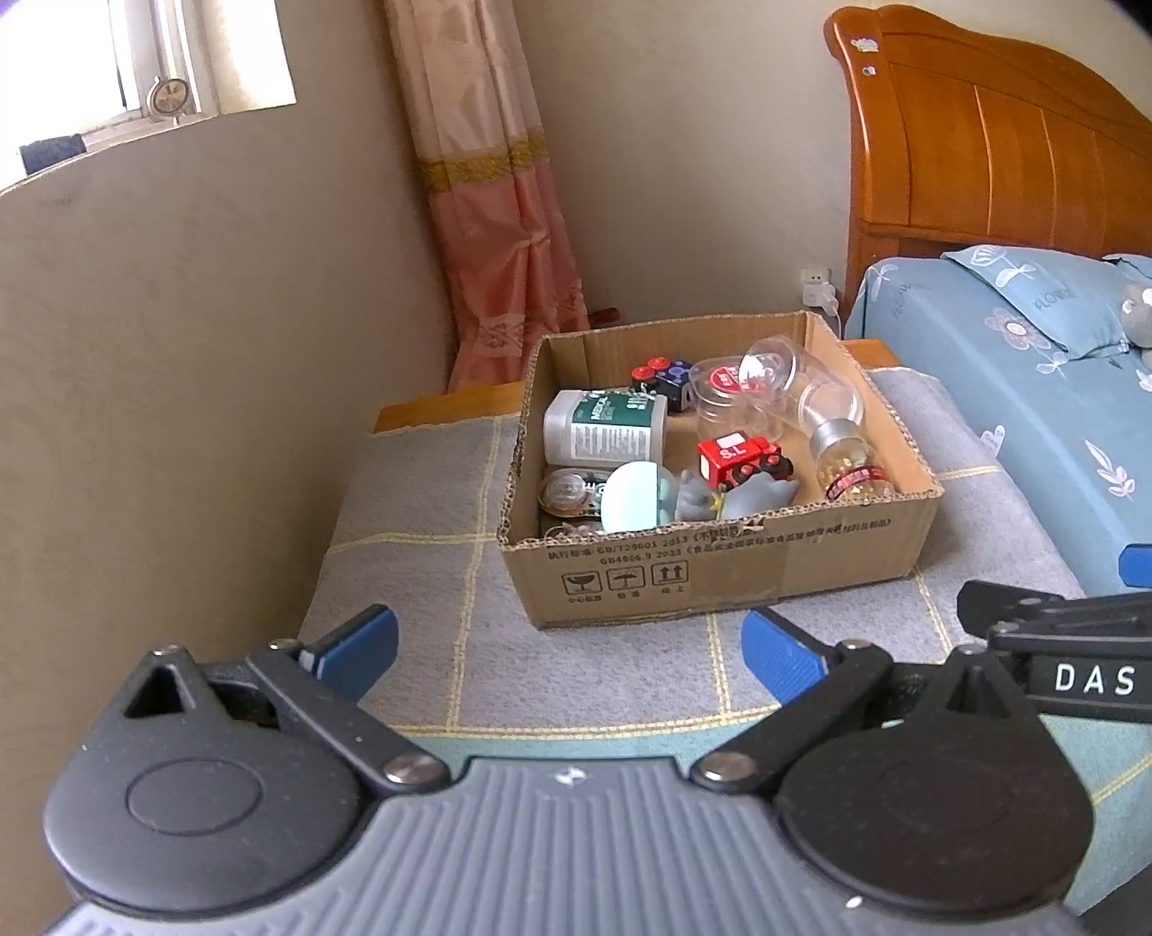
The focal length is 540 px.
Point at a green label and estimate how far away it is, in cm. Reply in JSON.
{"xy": [605, 425], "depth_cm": 36.1}
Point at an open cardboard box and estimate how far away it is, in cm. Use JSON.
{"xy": [720, 568], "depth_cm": 28.0}
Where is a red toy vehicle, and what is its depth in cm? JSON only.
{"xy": [737, 459], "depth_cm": 33.8}
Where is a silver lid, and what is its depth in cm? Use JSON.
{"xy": [835, 435], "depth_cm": 32.3}
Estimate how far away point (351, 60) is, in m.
0.543
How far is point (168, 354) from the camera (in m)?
0.298
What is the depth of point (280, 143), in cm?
41.8
